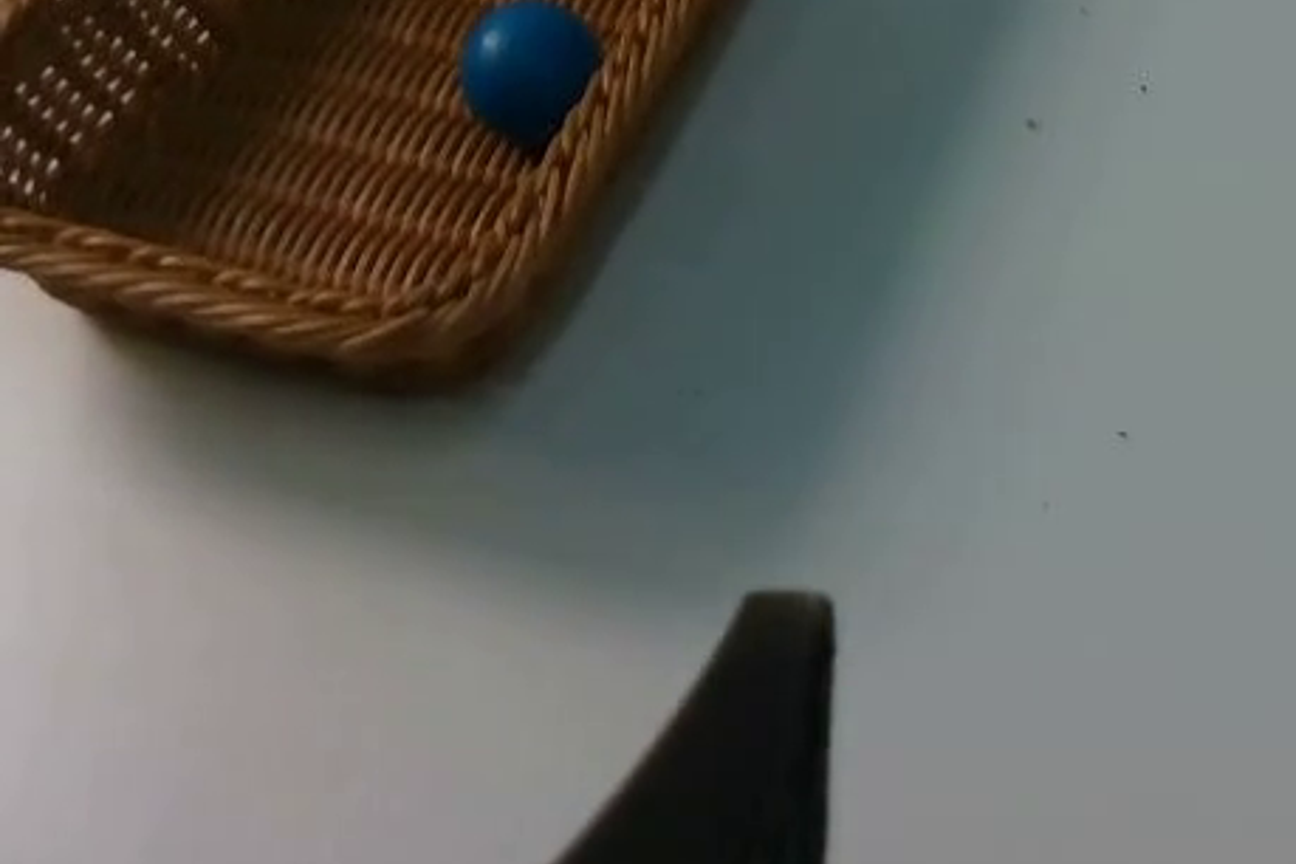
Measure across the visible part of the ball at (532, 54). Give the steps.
Physical size ≈ 4.1 cm
Opposite edges: (486, 124), (564, 7)
Size in the image = √((564 − 486)² + (124 − 7)²) = 141 px
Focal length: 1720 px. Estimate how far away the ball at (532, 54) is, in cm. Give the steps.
Distance from the camera = focal length × physical size ÷ size in the image = 1720 × 4.1 ÷ 141 = 50.0 cm
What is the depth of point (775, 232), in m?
0.49
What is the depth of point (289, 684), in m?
0.40
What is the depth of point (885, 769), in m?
0.38
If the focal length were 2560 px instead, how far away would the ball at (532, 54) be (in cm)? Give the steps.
Distance from the camera = focal length × physical size ÷ size in the image = 2560 × 4.1 ÷ 141 = 74.4 cm
